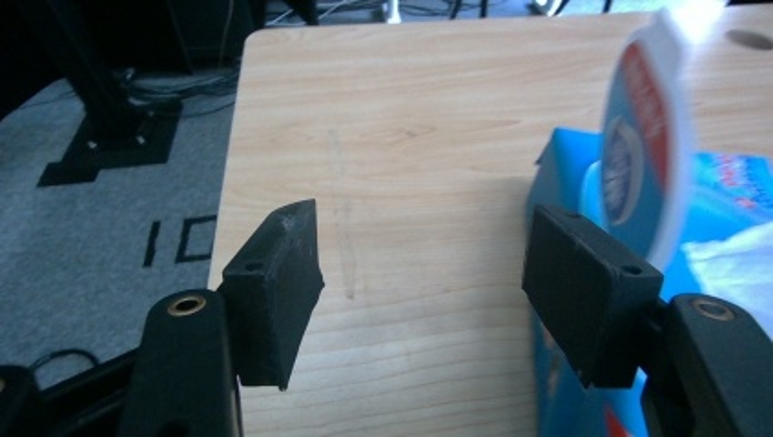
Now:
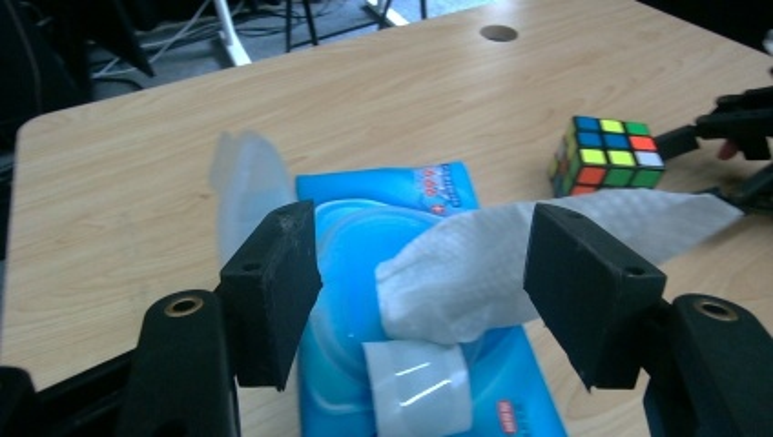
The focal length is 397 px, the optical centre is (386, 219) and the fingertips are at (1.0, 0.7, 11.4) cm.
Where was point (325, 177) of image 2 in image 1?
[584, 136]
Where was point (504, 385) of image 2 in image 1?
out of view
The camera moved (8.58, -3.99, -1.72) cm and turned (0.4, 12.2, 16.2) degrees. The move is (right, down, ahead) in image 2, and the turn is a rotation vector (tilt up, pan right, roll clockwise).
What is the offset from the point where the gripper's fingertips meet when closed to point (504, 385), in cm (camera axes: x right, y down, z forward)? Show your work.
Match in image 1: out of view, so can't triangulate
Estimated depth ~ 16.6 cm
Right of the camera = (x - centre x) * depth / focal length = (504 - 386) * 16.6 / 397 = 4.9 cm
Down from the camera = (y - centre y) * depth / focal length = (385 - 219) * 16.6 / 397 = 6.9 cm
From the fingertips = (right, down, depth) - fingertips = (4.9, 6.9, 16.6) - (1.0, 0.7, 11.4) = (3.9, 6.2, 5.2) cm
Is that point where the fingertips would close? no
